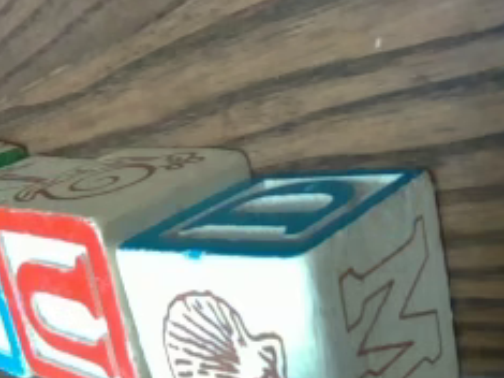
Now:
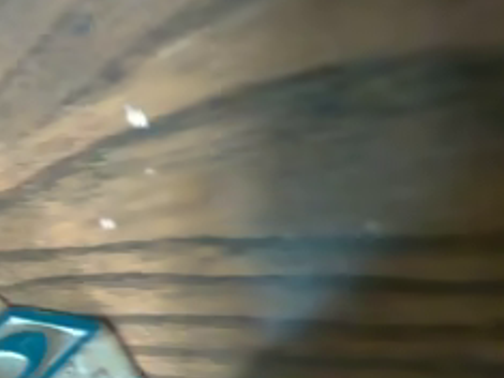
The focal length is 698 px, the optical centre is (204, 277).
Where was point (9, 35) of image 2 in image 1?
out of view
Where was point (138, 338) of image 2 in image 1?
[468, 175]
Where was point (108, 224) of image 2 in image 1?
out of view
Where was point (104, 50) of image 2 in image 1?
out of view
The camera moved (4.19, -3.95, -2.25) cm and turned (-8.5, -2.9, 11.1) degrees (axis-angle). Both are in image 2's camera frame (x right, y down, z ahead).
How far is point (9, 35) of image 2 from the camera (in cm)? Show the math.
Match in image 1: out of view, so can't triangulate
Depth by eye: about 7.4 cm
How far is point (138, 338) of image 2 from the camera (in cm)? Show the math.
Match in image 1: (468, 175)
Lens distortion: small
Corrected for the turn = (468, 175) rotated by (8.5, 2.9, -11.1) degrees = (484, 7)
Shift in x = 484 - 138 = 346 px
Pixels from centre = 484 - 204 = 280 px
Depth = (focal length * move right - pixels from centre * move ahead) / shift = (698 * 4.19 - 280 * (-2.25)) / 346 = (2924.62 - (-630)) / 346 = 3554.62 / 346 = 10.3 cm
